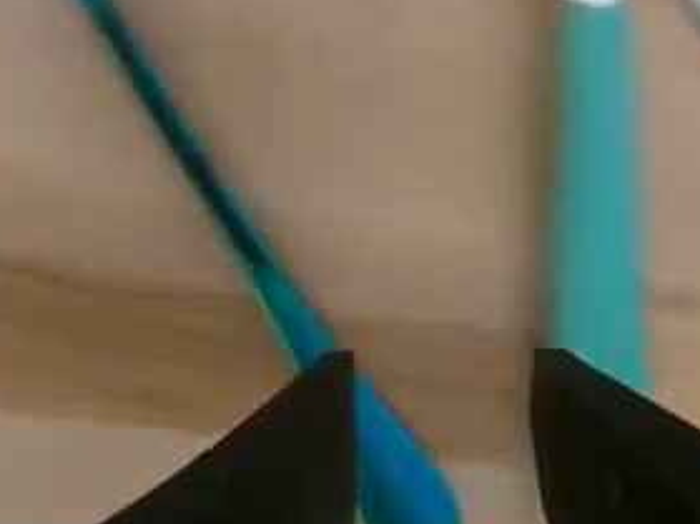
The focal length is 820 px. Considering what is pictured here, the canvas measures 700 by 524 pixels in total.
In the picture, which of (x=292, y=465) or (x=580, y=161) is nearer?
(x=292, y=465)

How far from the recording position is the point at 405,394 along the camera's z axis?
0.156 meters

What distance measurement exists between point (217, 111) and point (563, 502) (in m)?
0.081

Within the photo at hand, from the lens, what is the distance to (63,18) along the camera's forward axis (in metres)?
0.125

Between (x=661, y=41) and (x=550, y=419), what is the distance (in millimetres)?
84

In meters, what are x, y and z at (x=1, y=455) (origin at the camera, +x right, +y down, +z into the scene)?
(-0.061, 0.034, 0.146)

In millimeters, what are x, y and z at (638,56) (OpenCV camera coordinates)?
(52, -37, 144)

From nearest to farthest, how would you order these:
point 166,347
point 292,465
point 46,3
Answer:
1. point 292,465
2. point 46,3
3. point 166,347

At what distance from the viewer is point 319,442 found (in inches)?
3.07

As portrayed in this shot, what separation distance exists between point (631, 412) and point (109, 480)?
102 millimetres

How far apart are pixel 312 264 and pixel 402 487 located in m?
0.050

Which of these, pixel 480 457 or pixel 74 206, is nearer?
pixel 74 206

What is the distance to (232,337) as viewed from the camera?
146 mm

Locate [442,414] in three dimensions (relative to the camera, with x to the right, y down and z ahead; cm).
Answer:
(1.8, 3.0, 15.9)

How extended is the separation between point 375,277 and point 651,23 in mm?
68

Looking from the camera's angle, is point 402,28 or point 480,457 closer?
point 402,28

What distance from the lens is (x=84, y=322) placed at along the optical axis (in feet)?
0.461

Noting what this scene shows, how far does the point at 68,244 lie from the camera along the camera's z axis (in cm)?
13.6

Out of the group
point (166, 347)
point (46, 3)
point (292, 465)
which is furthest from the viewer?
point (166, 347)

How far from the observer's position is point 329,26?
0.132 meters

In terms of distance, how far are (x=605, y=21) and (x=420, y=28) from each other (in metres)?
0.034

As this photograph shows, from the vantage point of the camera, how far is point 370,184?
14.2cm

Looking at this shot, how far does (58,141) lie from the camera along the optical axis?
0.130m
